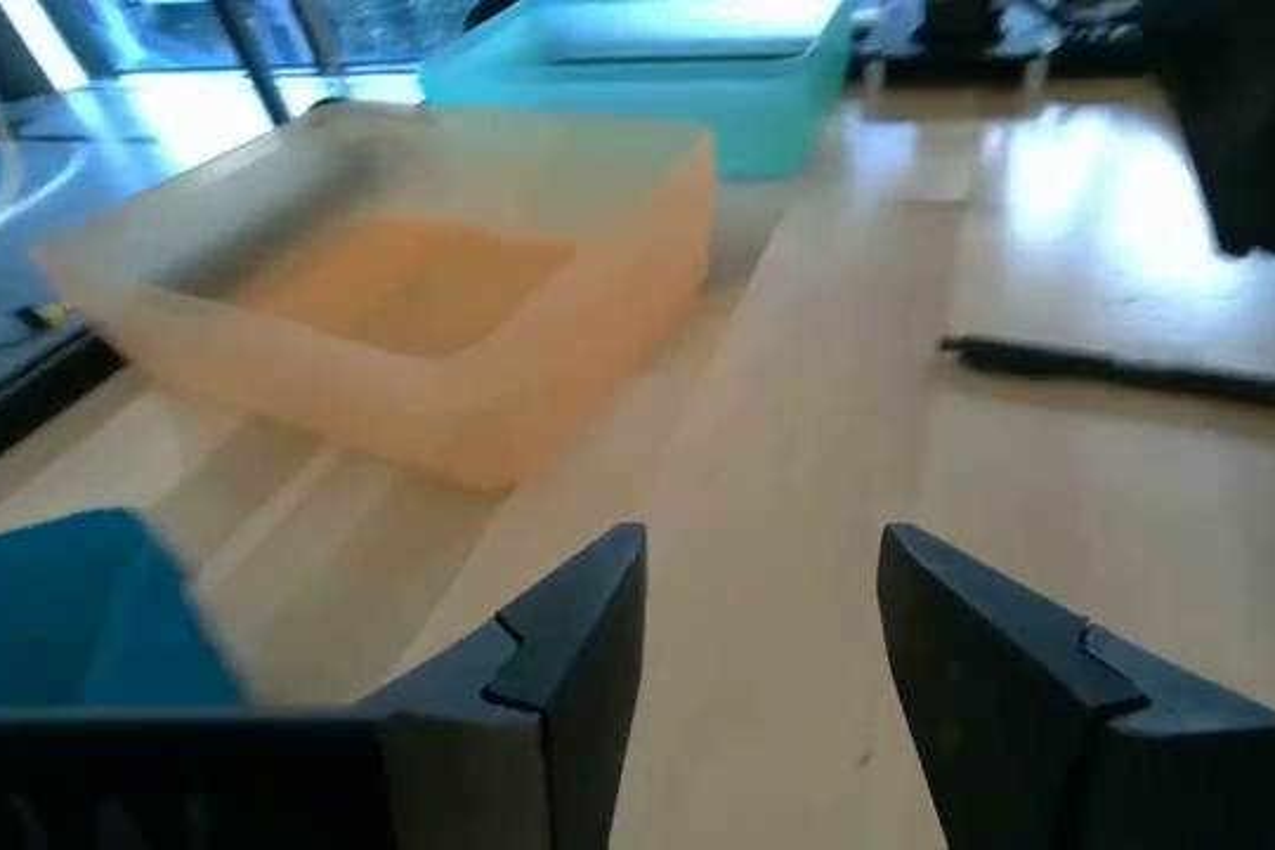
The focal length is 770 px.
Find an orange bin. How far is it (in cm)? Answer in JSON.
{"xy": [402, 282], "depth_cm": 41.1}
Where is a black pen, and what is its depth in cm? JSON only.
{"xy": [985, 352], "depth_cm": 30.3}
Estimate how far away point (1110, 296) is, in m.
0.332
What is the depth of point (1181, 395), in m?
0.280
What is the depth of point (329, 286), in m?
0.416
